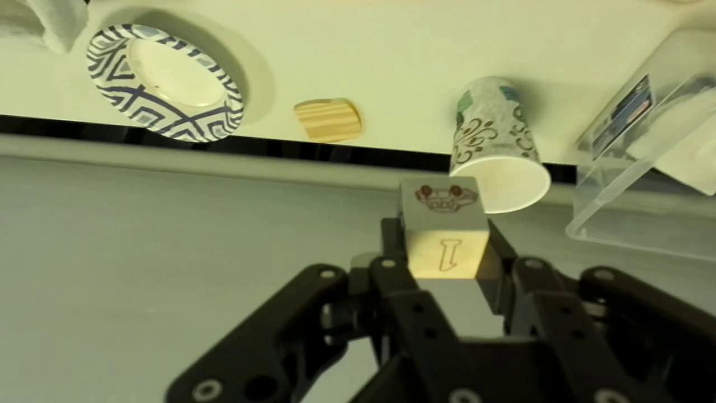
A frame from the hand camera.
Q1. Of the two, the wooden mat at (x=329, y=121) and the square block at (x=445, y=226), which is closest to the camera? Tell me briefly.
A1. The square block, by the look of it.

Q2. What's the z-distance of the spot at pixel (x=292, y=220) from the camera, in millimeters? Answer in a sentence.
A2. That's 545 millimeters.

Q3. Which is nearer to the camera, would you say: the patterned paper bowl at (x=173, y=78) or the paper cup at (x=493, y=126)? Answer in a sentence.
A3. The paper cup is nearer the lens.

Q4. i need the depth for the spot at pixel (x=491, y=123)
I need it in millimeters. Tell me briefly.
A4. Looks like 357 millimeters.

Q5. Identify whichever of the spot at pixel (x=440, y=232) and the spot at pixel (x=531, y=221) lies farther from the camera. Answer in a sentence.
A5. The spot at pixel (x=531, y=221) is farther.

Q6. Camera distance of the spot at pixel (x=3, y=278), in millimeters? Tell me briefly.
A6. About 492 millimeters.

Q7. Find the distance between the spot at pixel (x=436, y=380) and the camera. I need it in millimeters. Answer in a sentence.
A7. Its depth is about 73 millimeters.

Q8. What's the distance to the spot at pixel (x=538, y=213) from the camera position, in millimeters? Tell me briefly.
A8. Roughly 547 millimeters from the viewpoint.

